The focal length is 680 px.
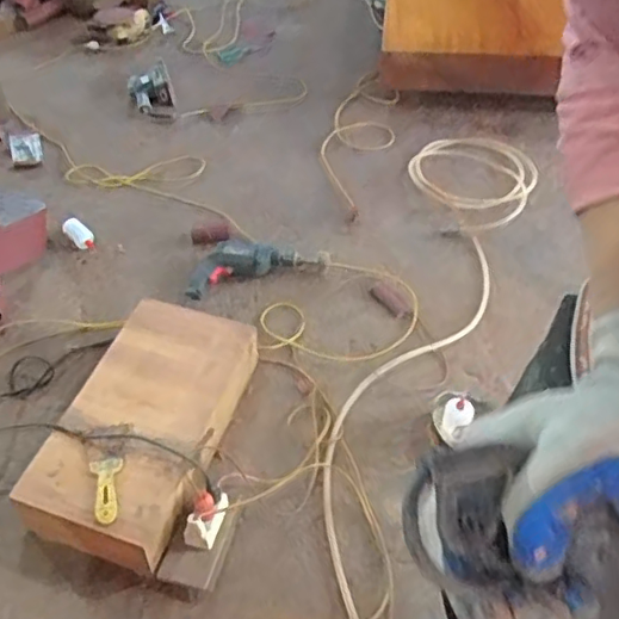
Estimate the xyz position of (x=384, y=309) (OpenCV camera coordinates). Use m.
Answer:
(0.185, -0.002, 1.727)

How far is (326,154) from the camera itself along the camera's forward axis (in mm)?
2148

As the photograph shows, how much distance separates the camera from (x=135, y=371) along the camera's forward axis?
1413 millimetres

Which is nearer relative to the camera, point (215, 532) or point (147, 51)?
point (215, 532)

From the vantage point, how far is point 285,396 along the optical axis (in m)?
1.54

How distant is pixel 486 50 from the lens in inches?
90.53

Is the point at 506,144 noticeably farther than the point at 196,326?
Yes

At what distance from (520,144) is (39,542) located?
1.78m

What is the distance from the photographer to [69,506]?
1238 millimetres

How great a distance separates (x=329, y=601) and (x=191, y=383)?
0.49 meters

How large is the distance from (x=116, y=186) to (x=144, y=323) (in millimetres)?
758

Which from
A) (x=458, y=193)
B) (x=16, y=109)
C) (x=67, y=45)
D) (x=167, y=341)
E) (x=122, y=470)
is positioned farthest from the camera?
(x=67, y=45)

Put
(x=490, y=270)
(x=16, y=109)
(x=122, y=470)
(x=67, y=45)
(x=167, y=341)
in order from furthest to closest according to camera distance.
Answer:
(x=67, y=45)
(x=16, y=109)
(x=490, y=270)
(x=167, y=341)
(x=122, y=470)

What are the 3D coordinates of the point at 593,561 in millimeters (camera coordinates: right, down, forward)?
(123, 109, 316)

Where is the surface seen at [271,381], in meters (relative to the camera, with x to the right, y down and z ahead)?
(-0.089, 0.161, 1.560)

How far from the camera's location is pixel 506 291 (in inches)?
69.13

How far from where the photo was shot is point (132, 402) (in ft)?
4.47

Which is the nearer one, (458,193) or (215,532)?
(215,532)

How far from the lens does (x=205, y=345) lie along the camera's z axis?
1.50 m

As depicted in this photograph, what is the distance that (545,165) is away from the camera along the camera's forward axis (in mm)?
2151

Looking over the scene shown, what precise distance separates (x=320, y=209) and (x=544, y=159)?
0.75 metres

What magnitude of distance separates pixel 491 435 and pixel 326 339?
1337mm

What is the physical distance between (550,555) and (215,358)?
4.035 feet
